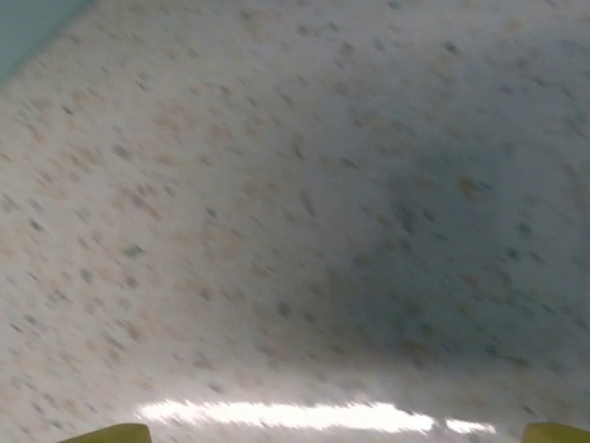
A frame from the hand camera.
I need to know: is point (506,281) over 6.5in from the camera? (yes/no)
no
How far back from the lens is point (117,260) (inches)?
6.1in
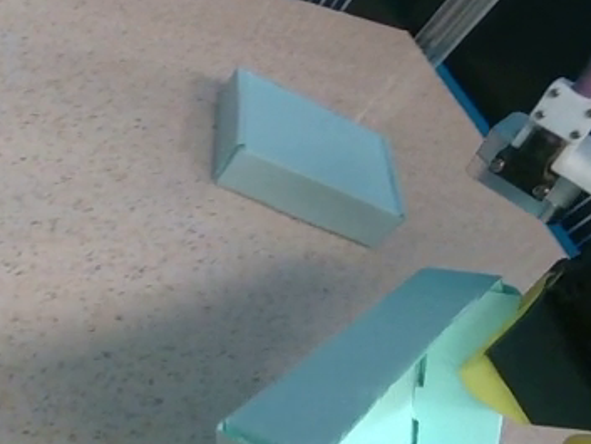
I need to know: is point (211,144) over 9in from the camera? (yes/no)
yes
How far back from the lens is point (407,106) (inches)?
30.7in
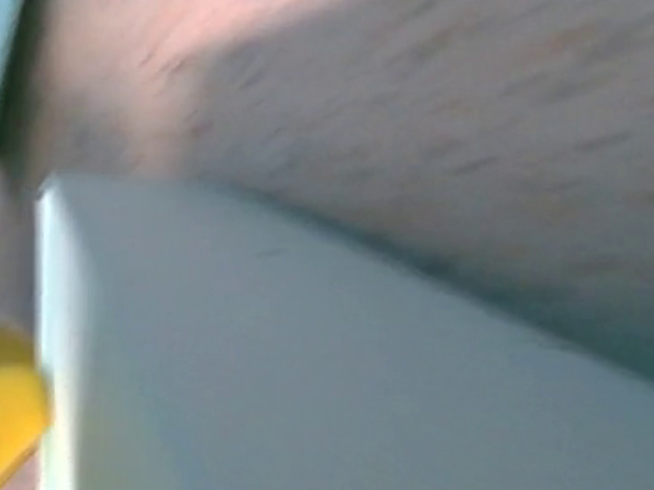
I need to know: is point (509,379) over 1.6in from the camera? (yes/no)
yes
How far back from the lens is point (224,170) (inches)?
6.5in
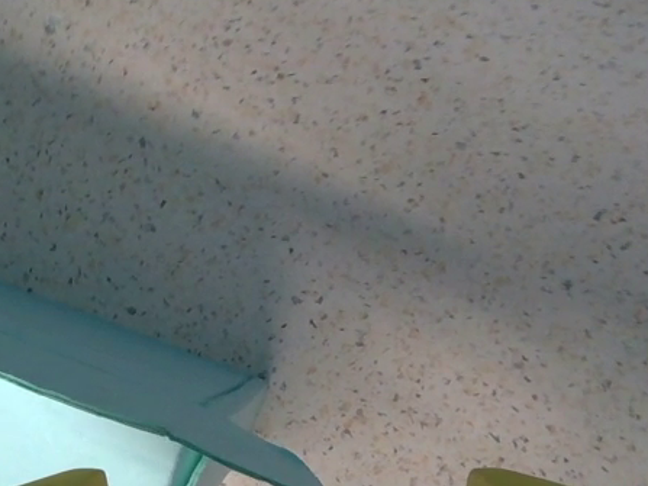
I need to know: is point (582,84) over 18in from the camera? (yes/no)
no
How far back from the lens is point (73,0) (inches)?
10.3in
